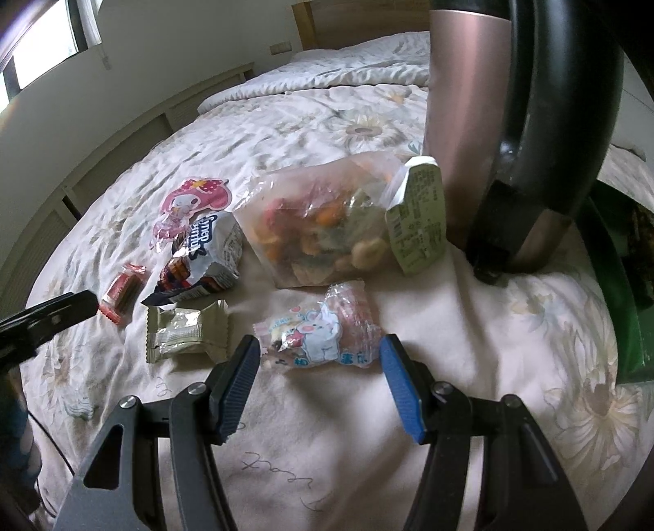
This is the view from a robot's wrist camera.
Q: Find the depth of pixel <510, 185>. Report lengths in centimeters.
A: It's about 10 cm away.
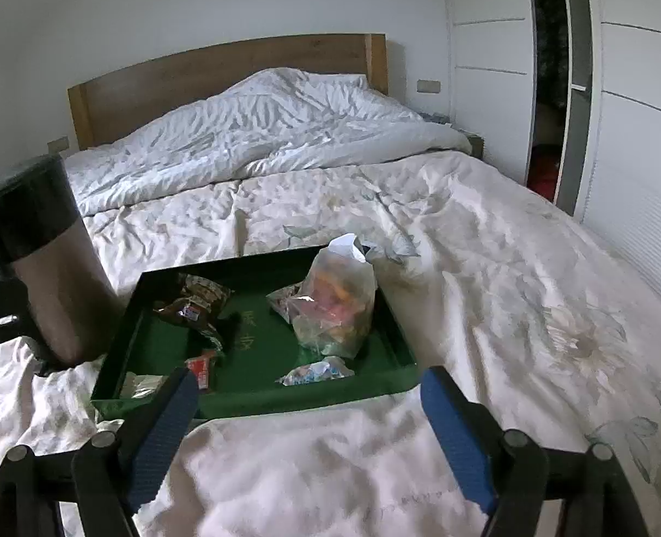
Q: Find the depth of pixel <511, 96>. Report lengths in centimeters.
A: It's about 138 cm away.
